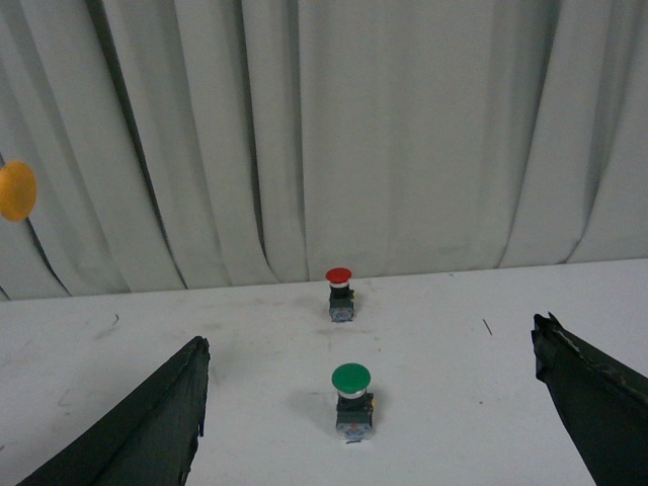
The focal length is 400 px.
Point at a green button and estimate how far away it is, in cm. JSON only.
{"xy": [351, 379], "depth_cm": 39.5}
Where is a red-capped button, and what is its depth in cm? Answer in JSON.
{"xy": [338, 275], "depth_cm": 58.4}
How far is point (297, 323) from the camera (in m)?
0.61
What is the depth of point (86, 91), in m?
0.56
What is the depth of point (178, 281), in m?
0.73
